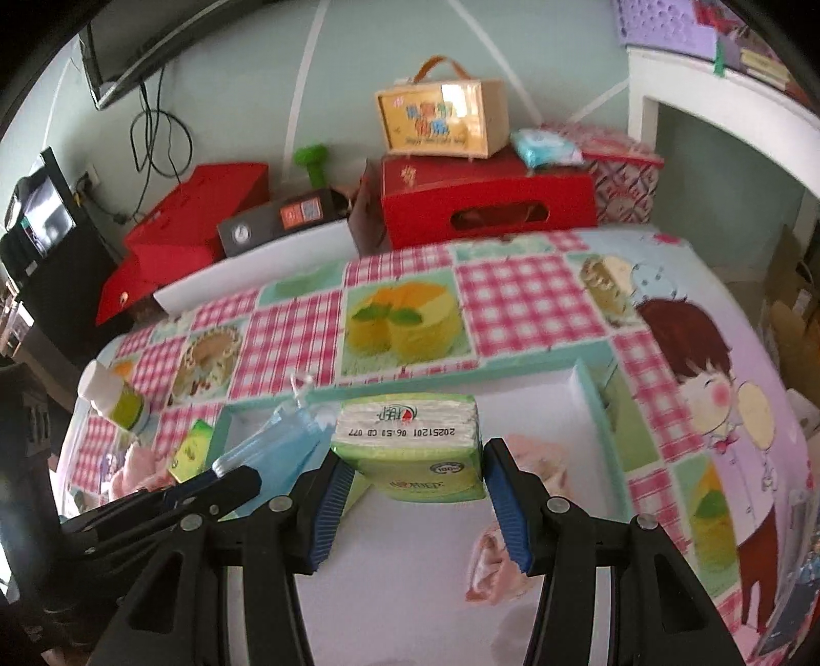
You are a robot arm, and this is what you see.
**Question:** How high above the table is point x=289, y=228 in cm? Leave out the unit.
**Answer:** 4.0

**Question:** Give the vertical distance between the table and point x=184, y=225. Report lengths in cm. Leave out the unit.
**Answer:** 10.3

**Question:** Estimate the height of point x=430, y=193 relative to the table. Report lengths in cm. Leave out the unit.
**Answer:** 2.7

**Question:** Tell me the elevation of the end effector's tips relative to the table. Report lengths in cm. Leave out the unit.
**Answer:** 8.5

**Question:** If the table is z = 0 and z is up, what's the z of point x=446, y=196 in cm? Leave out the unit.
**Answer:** 1.9

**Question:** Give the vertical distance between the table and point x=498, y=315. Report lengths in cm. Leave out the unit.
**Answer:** 0.0

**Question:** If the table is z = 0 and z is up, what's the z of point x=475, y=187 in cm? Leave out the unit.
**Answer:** 2.6

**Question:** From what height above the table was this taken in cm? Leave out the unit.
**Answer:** 20.9

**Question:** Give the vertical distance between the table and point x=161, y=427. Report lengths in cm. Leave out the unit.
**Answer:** 0.0

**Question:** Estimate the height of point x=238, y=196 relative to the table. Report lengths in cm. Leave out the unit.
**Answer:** 8.5

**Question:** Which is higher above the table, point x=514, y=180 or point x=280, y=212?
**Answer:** point x=280, y=212

